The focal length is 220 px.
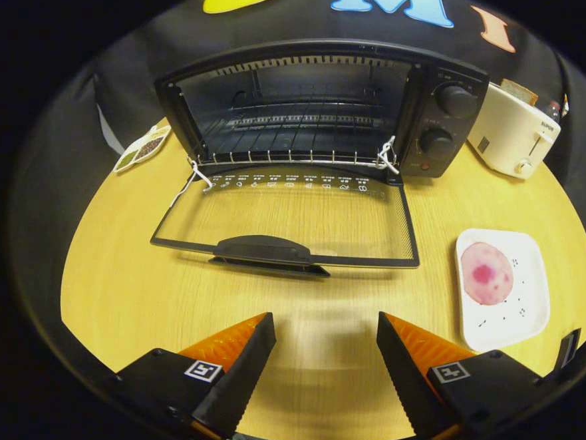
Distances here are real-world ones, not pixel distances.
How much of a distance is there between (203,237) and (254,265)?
0.087m

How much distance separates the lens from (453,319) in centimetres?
14.5

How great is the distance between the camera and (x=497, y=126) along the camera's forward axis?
195 mm

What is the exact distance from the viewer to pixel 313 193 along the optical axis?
0.263 m

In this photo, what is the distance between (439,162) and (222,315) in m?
0.309

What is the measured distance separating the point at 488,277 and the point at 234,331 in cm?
25.0

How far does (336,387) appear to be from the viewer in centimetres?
13.0

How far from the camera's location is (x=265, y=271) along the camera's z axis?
0.656 ft

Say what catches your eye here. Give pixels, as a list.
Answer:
- white square plate (533, 305)
- black toaster oven (327, 107)
- pale wooden table (120, 305)
- cream pop-up toaster (512, 137)

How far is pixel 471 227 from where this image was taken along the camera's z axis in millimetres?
200

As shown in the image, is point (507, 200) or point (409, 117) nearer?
point (409, 117)

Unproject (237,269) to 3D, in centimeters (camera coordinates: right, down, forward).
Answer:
(-6.0, 5.9, 22.0)

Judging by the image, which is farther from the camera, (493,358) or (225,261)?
(225,261)

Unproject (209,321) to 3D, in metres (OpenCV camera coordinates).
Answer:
(-0.090, 0.114, 0.189)

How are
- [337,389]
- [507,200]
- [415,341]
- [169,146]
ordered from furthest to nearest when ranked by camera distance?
[169,146]
[507,200]
[337,389]
[415,341]

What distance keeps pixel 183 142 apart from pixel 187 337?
0.818 ft

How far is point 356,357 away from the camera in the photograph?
14.6 centimetres

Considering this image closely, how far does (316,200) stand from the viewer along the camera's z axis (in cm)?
25.5
